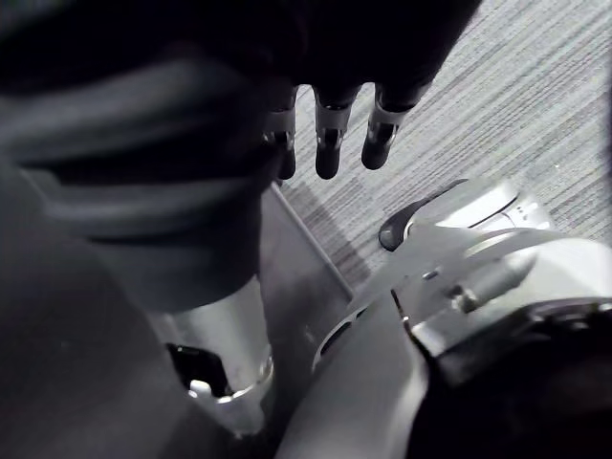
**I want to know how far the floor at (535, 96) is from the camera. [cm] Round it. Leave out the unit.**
49

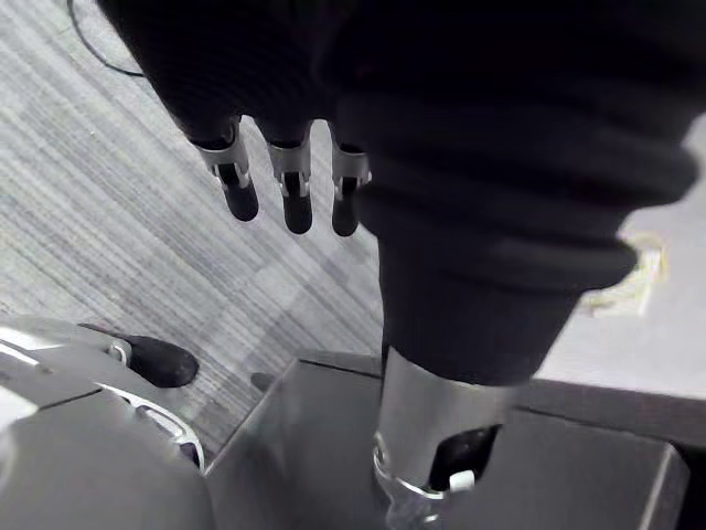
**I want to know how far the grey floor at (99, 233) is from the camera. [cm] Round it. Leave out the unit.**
51

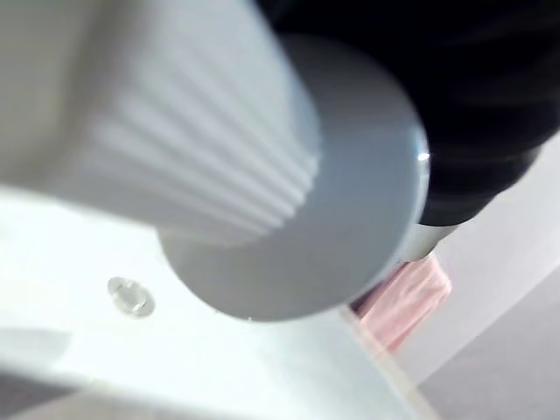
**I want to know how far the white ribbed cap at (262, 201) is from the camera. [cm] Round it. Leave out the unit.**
8

